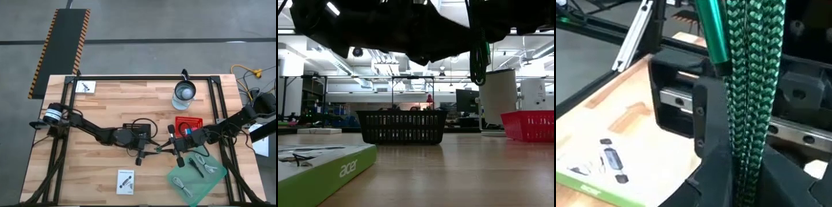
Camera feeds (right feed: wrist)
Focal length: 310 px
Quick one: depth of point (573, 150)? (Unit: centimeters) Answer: Estimated at 34 cm.
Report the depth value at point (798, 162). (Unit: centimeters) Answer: 18 cm or so.
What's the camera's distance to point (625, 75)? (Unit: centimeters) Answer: I'd estimate 55 cm.
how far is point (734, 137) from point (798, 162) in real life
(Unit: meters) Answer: Approximately 0.10 m.
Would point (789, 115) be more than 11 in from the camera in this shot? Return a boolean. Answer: false
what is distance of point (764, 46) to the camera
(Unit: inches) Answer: Estimated at 3 in.
